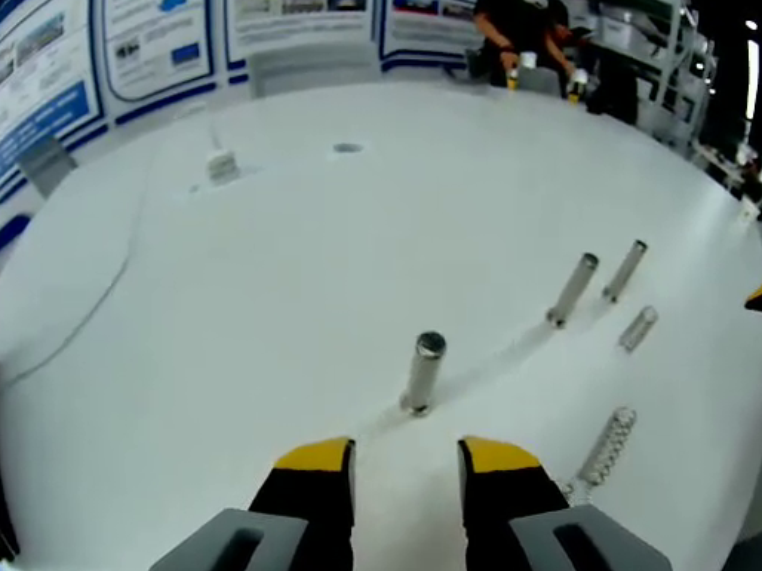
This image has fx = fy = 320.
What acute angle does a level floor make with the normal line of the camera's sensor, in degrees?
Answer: 45 degrees.
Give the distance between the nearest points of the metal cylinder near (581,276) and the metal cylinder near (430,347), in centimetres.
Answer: 11 cm.
